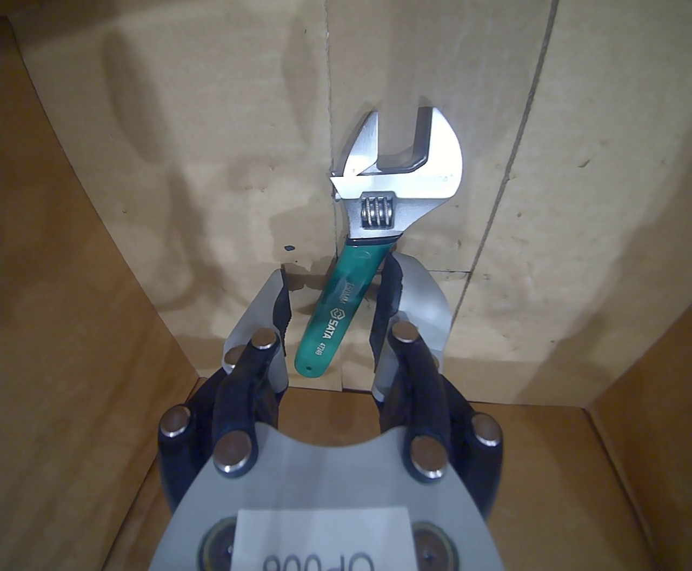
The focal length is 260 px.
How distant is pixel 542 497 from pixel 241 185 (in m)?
0.233

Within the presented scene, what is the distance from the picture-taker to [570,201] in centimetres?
8.9

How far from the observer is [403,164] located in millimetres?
89

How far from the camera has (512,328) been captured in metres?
0.132

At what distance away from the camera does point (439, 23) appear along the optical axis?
0.214ft

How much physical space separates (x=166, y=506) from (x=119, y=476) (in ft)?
0.105

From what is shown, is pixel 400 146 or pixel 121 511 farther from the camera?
pixel 121 511

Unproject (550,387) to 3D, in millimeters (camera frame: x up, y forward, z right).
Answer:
(-72, 159, 141)

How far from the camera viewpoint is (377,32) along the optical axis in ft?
0.226

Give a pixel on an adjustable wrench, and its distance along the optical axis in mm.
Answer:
(390,200), 92 mm

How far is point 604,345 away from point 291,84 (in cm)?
19.7

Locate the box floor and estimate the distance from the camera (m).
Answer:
(540, 217), 0.094 m

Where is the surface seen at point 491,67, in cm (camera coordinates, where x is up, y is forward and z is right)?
(6.1, 6.9, 4.5)

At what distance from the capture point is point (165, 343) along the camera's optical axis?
0.168 metres

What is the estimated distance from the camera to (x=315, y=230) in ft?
0.365

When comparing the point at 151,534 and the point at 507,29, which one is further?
the point at 151,534

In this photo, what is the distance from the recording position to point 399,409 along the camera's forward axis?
71 millimetres

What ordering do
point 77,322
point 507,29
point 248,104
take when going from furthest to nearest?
point 77,322, point 248,104, point 507,29
